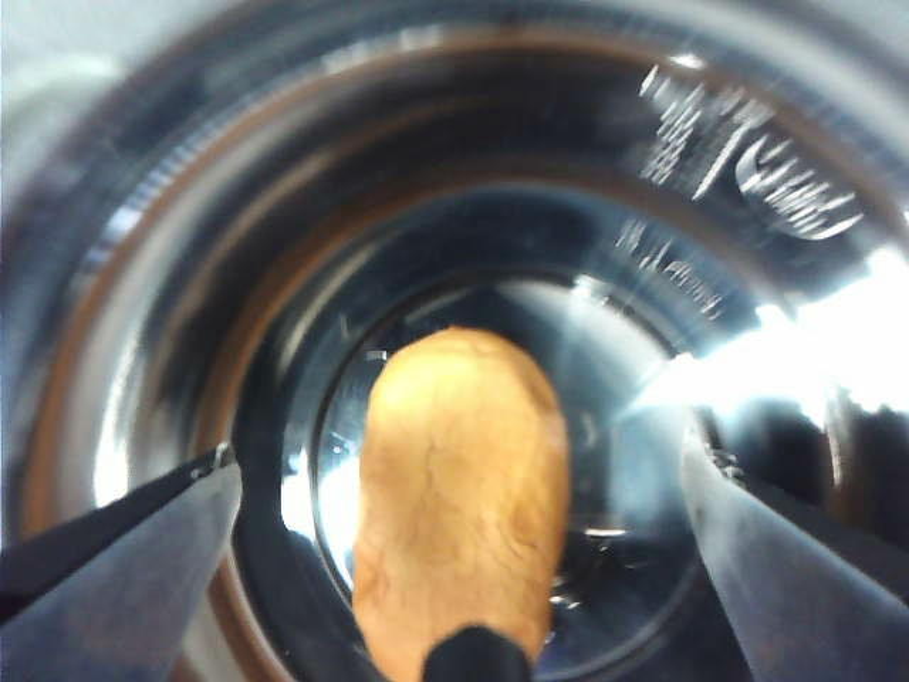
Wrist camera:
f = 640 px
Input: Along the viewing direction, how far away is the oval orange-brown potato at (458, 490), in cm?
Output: Looking through the camera, the oval orange-brown potato at (458, 490) is about 11.5 centimetres away.
